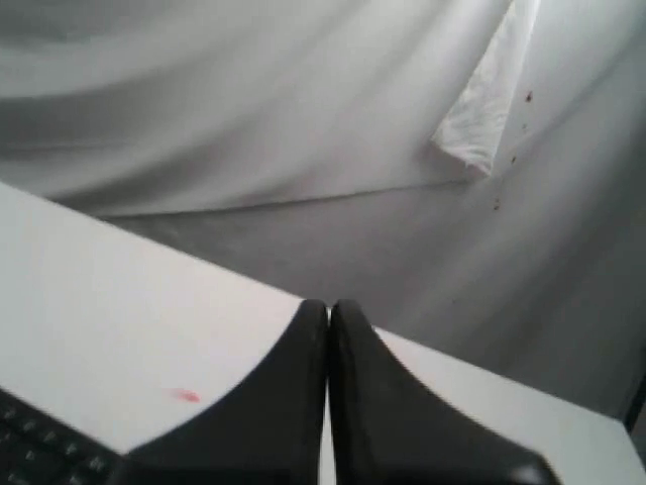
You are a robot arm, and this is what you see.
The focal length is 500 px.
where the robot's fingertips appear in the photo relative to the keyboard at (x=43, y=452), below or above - above
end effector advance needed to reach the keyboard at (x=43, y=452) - 15.6 cm
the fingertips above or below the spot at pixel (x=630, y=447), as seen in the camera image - above
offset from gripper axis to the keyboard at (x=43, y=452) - left by 18.1 cm, down by 18.2 cm
